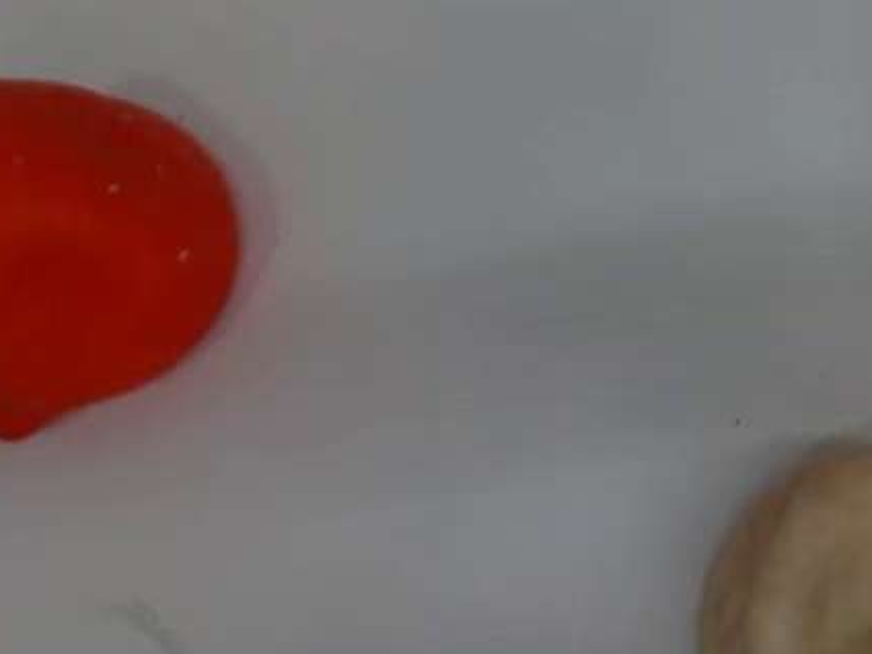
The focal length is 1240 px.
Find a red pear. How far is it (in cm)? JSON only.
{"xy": [64, 245], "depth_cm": 28.6}
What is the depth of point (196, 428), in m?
0.313
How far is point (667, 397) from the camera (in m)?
0.280
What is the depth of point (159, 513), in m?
0.313
